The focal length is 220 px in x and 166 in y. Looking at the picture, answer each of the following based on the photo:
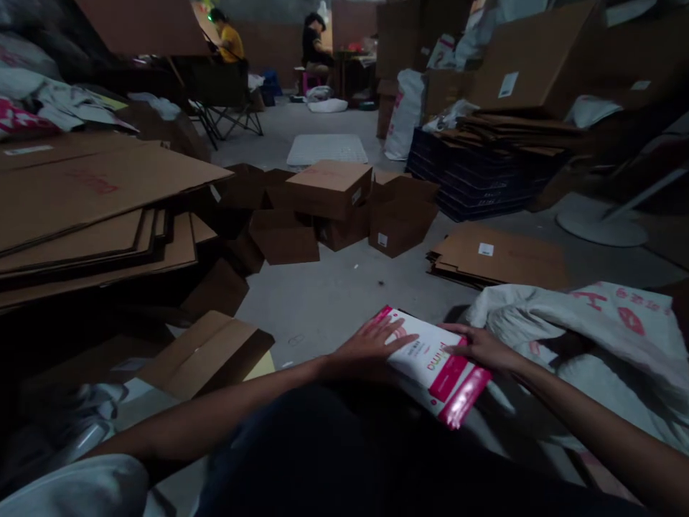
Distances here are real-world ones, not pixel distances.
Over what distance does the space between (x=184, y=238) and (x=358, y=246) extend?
0.68 m

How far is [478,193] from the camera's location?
1059mm

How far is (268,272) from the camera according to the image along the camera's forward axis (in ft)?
3.17

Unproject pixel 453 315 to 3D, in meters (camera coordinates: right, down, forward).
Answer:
(0.386, 0.266, 0.772)

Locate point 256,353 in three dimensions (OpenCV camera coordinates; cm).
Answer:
(-24.4, 35.3, 64.4)

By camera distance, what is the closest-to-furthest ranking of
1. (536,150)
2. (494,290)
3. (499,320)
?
(499,320)
(494,290)
(536,150)

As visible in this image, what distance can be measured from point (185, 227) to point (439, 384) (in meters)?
0.72

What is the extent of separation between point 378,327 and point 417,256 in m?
0.62

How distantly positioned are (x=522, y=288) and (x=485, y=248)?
39.9 cm

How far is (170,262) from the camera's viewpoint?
1.691ft

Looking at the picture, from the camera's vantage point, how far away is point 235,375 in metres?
0.59

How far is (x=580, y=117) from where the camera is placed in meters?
1.14

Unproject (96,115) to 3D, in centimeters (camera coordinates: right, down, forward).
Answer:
(-82.5, -63.4, 78.8)

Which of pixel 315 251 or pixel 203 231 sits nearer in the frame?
pixel 203 231

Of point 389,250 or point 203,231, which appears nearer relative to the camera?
point 203,231

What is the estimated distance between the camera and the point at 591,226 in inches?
42.19

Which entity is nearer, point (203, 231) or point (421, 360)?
point (421, 360)

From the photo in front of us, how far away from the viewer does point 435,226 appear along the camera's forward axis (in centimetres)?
110.9

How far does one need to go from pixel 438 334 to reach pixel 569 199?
1.61 m

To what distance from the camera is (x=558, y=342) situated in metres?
0.52

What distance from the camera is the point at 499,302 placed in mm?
521

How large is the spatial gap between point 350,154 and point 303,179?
0.61m

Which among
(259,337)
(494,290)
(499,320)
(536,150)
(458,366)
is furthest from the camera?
(536,150)
